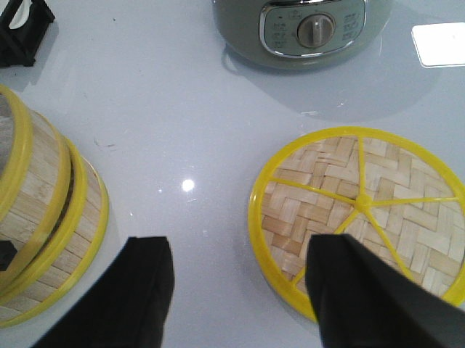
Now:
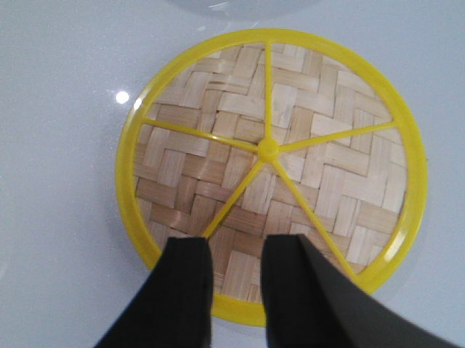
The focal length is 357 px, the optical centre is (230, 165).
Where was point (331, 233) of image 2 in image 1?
[409, 268]
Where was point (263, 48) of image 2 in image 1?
[356, 140]
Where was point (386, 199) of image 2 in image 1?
[451, 250]
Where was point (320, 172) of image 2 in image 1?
[400, 223]
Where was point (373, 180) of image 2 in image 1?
[441, 235]
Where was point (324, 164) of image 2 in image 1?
[403, 219]
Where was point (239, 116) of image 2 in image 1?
[340, 180]
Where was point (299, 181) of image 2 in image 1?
[385, 228]
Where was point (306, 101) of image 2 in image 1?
[389, 176]
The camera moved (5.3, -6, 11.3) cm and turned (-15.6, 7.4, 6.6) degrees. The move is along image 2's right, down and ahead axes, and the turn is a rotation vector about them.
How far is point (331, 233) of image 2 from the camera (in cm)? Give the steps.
Match in image 1: (409, 268)
Lens distortion: small
With the camera's turn undone = (409, 268) rotated by (15.6, -7.4, -6.6) degrees = (354, 149)
Parallax in y = 149 - 233 = -84 px
Pixels from centre = 149 - 165 = -16 px
Depth = (focal length * move down - pixels from centre * move ahead) / parallax = (357 * (-6) - (-16) * 11.3) / (-84) = (-2142 - (-180.8)) / (-84) = -1961.2 / (-84) = 23.3 cm
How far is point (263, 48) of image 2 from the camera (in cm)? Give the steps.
Match in image 1: (356, 140)
Lens distortion: small
With the camera's turn undone = (356, 140) rotated by (15.6, -7.4, -6.6) degrees = (303, 28)
Parallax in x = 303 - 263 = 40 px
Pixels from centre = 303 - 230 = 73 px
Depth = (focal length * move right - pixels from centre * move ahead) / parallax = (357 * 5.3 - 73 * 11.3) / 40 = (1892.1 - 824.9) / 40 = 1067.2 / 40 = 26.7 cm
